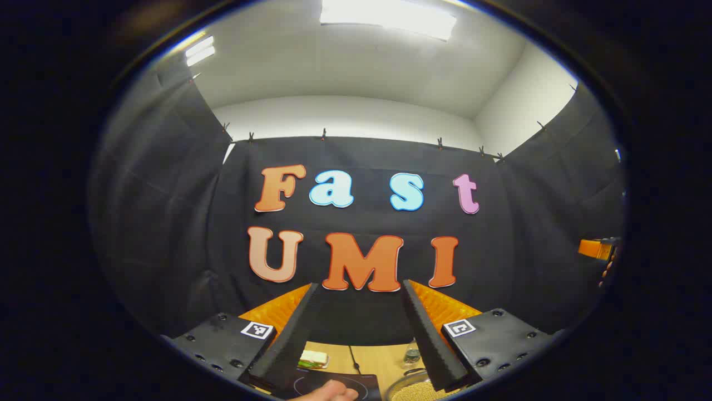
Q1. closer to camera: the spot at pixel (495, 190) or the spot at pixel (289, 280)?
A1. spot at pixel (289, 280)

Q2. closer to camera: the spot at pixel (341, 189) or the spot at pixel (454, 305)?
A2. spot at pixel (454, 305)

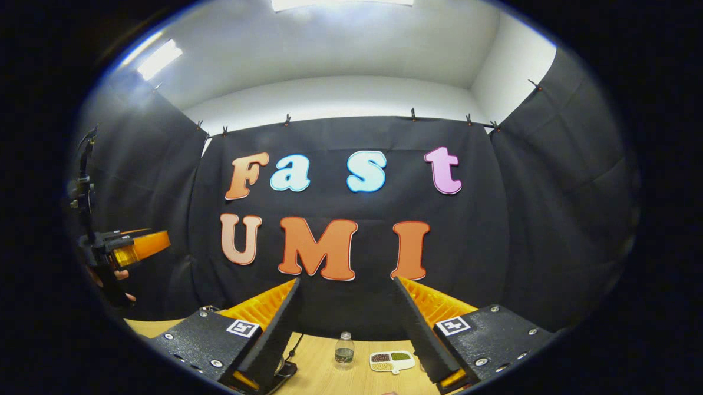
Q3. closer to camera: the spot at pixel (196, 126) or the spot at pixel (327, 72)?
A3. spot at pixel (196, 126)

